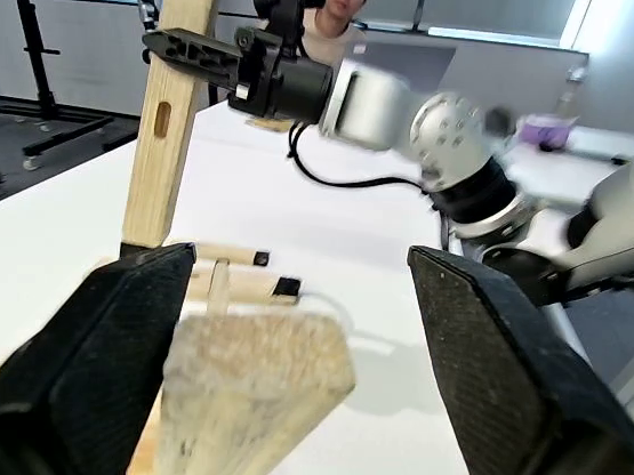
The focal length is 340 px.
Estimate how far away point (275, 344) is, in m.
0.075
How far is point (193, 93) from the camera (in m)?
0.260
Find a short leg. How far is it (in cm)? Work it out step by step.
Position in the image: (253, 383)
Edges: (163, 392), (348, 392)
Apparent span = 348 - 163 = 185 px
Physical span ~ 3.9 cm
Depth = focal length * physical span / apparent span = 340 * 3.9 / 185 = 7.2 cm
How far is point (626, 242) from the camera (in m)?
0.248
